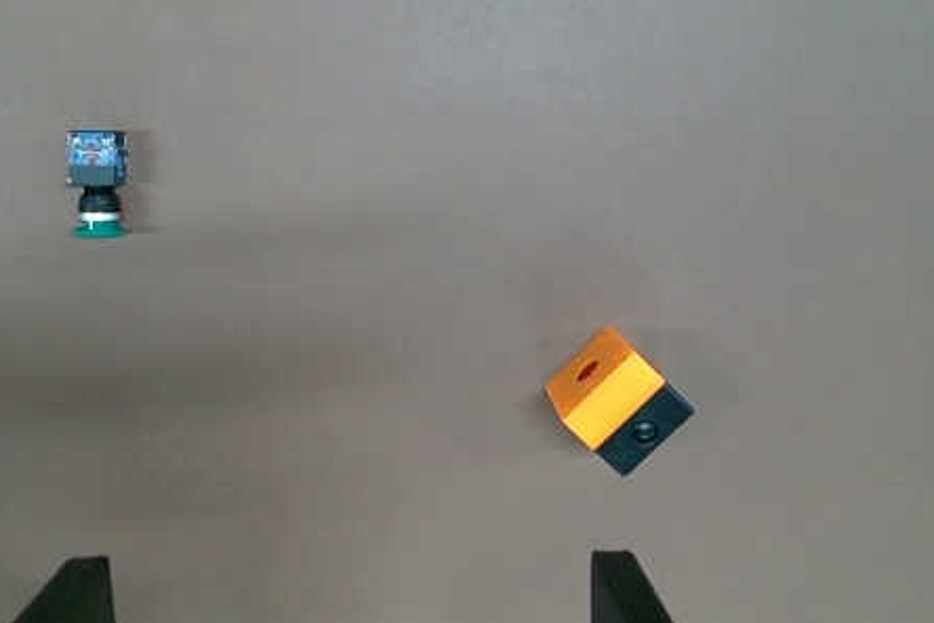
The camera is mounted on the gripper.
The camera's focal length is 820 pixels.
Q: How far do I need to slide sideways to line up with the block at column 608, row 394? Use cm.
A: 16 cm right
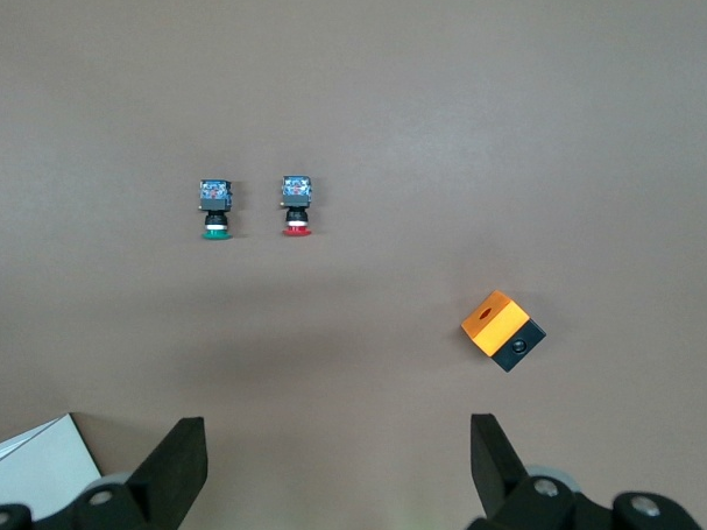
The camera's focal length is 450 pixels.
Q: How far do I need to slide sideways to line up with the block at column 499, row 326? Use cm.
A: 18 cm right
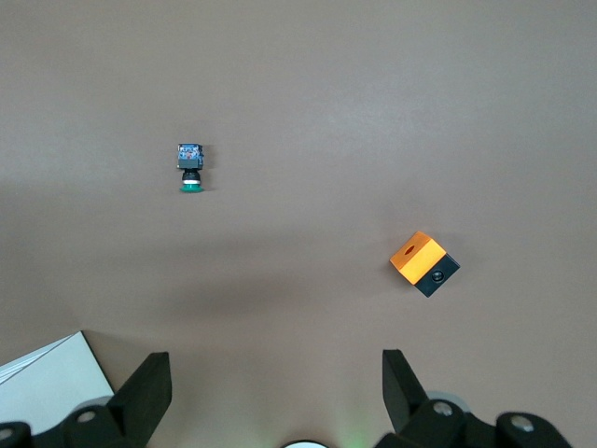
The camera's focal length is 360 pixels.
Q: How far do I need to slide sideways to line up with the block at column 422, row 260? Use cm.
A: 20 cm right
